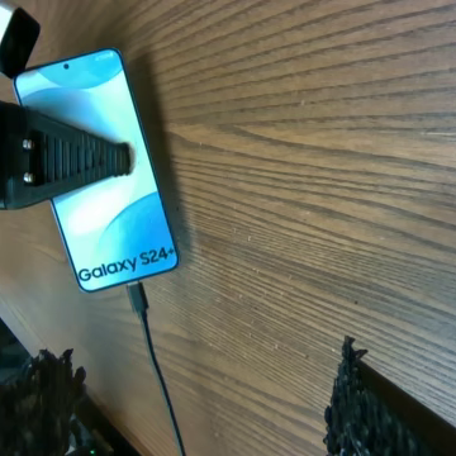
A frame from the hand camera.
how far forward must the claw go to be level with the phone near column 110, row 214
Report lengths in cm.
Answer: Roughly 18.9 cm.
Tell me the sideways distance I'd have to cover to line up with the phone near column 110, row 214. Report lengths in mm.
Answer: For the phone near column 110, row 214: 67 mm left.
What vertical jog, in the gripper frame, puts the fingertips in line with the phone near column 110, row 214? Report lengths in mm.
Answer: Shift 39 mm down.
